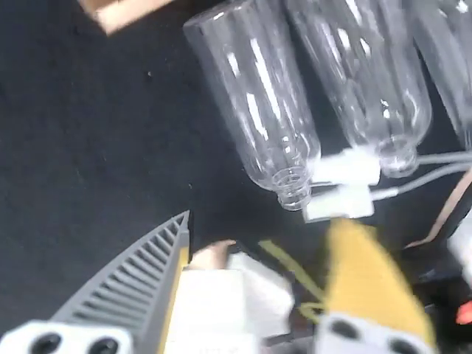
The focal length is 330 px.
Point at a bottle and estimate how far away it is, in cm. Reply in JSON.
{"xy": [240, 42], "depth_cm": 16.1}
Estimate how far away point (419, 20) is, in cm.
16.5
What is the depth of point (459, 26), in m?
0.167
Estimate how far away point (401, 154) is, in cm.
18.0
